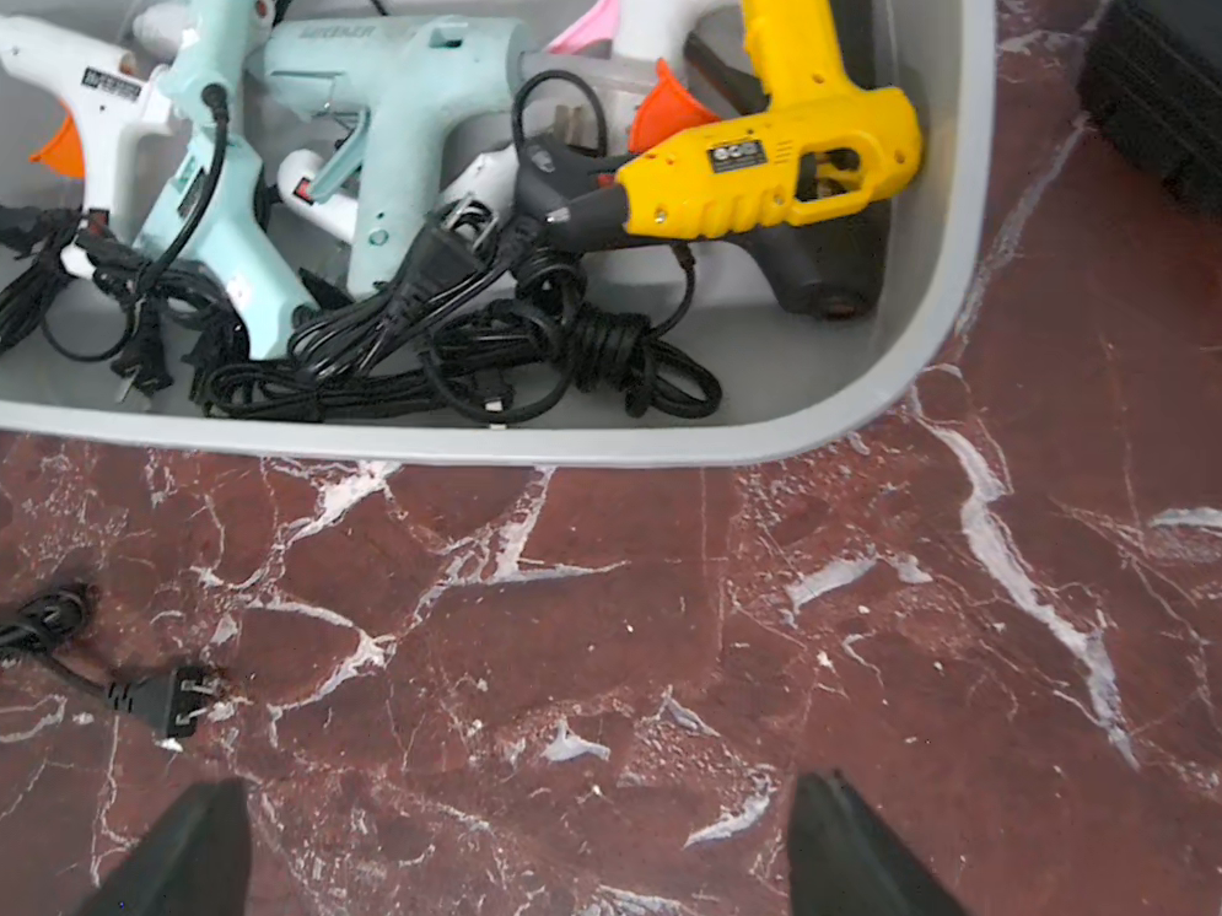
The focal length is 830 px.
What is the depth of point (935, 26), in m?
0.293
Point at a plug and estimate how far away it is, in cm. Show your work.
Location: (167, 701)
Edges: (129, 715), (221, 691)
Span in the image = √((221 − 129)² + (715 − 691)²) = 95 px
Actual span ≈ 4.0 cm
Depth = focal length × actual span / span in the image = 830 × 4.0 / 95 = 34.9 cm
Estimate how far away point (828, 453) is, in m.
0.322
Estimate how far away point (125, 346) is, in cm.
41.2
